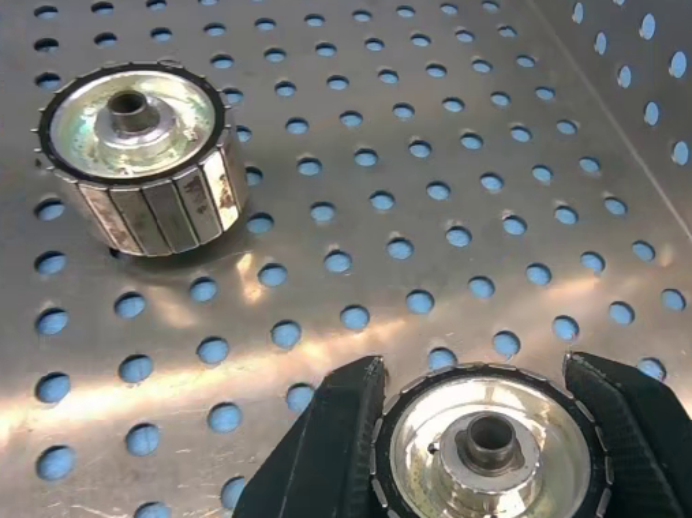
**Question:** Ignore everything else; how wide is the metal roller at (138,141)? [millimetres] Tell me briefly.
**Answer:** The metal roller at (138,141): about 41 millimeters.

